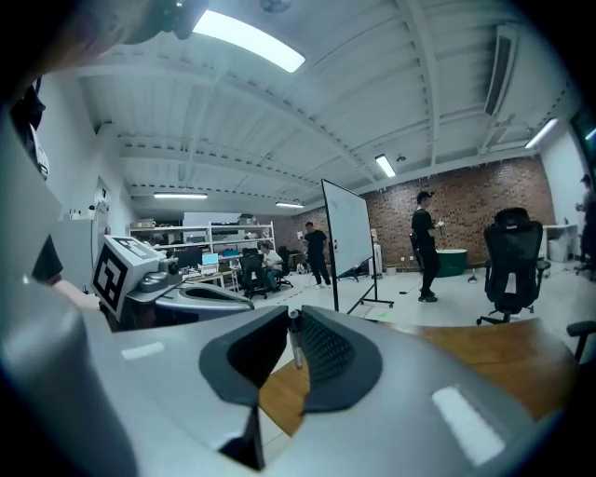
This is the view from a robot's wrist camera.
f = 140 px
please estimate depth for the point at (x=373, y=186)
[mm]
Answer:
Maybe 4060 mm.
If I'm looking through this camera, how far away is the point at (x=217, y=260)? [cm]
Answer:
Maybe 292.8 cm.
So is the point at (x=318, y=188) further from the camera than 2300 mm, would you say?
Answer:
Yes.
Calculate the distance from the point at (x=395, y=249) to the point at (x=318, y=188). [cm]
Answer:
Just about 310.3 cm.
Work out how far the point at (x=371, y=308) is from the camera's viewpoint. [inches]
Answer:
Roughly 78.8 in from the viewpoint.
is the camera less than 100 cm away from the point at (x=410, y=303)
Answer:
No.
